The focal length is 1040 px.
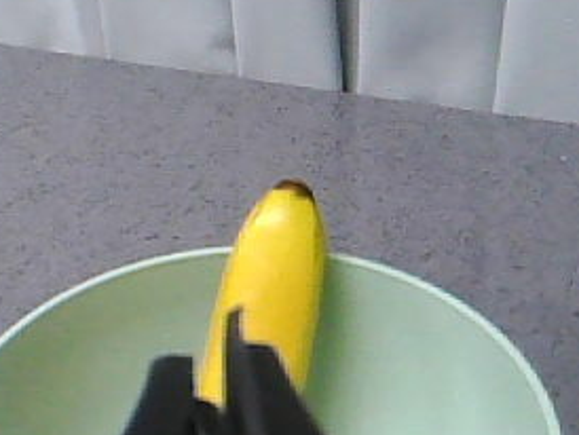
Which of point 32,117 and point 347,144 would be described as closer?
point 347,144

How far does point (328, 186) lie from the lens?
0.658 meters

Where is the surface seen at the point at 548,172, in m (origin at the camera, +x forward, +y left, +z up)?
(0.667, -0.161, 0.029)

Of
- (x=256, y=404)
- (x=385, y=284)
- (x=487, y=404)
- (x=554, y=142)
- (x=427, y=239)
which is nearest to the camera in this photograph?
(x=256, y=404)

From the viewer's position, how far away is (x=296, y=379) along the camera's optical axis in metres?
0.389

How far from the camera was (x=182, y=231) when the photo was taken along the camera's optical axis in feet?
2.024

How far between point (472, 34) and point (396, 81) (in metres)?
0.064

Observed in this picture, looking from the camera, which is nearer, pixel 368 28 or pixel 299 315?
pixel 299 315

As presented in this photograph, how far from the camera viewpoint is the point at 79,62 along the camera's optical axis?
83.4cm

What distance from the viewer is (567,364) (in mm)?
515

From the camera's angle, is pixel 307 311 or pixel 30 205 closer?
pixel 307 311

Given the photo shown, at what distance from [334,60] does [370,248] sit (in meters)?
0.209

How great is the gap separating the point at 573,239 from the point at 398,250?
9.7 cm

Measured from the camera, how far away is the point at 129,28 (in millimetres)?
807

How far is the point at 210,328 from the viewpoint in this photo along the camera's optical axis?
1.394ft

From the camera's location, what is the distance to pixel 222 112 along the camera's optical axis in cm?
74.6

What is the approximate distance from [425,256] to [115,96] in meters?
0.298

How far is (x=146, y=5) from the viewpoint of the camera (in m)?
0.789

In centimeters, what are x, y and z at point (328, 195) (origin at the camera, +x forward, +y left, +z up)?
(64.8, -2.4, 1.4)

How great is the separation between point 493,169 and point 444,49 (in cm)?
10.8

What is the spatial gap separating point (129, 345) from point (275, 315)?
0.221ft

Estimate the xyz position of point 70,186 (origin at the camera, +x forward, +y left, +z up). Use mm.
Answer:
(664, 141, 20)

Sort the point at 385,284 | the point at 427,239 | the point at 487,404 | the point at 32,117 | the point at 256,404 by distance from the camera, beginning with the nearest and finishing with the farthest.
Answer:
the point at 256,404
the point at 487,404
the point at 385,284
the point at 427,239
the point at 32,117
